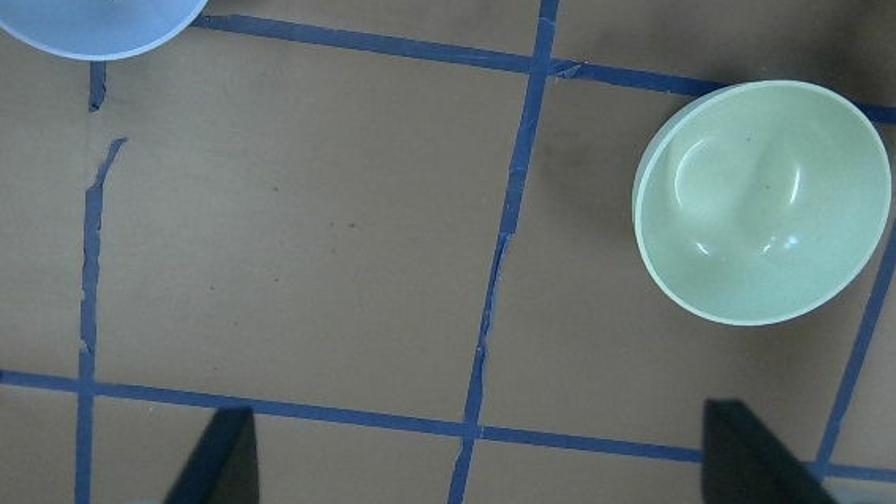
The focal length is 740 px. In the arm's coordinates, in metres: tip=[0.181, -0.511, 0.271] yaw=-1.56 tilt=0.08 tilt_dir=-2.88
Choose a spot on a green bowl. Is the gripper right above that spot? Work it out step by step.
Green bowl: at (762, 193)
Going straight down, the gripper lands at: (431, 164)
Offset right in the picture ~ 0.196 m
Offset up in the picture ~ -0.021 m
Picture right, in the arm's axes = (cos(yaw), sin(yaw)) = (cos(-1.56), sin(-1.56)) = (0.011, -1.000)
Picture up, in the arm's axes = (-sin(yaw), cos(yaw)) = (1.000, 0.011)
Move = offset right * picture right + offset up * picture up = 0.196 * (0.011, -1.000) + (-0.021) * (1.000, 0.011) = (-0.019, -0.196) m
Target = tip + move = (0.181, -0.511) + (-0.019, -0.196) = (0.162, -0.707) m
Distance to move = sqrt((-0.019)**2 + (-0.196)**2) = 0.197 m
Lined up (within 0.02 m)? 0.197 >= 0.02, so no
